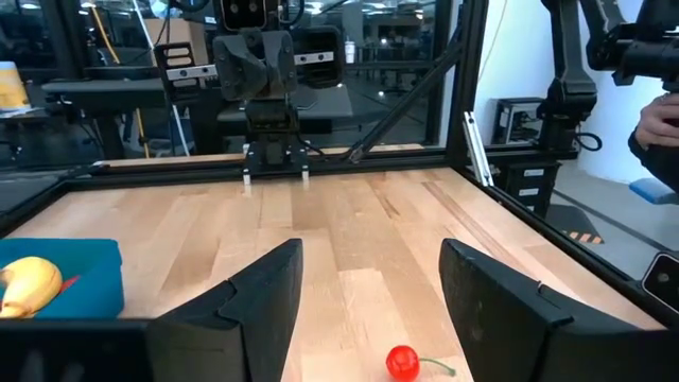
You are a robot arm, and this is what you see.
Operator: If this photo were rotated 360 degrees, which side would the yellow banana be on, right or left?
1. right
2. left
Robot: 2. left
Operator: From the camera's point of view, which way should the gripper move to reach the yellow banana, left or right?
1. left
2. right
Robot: 1. left
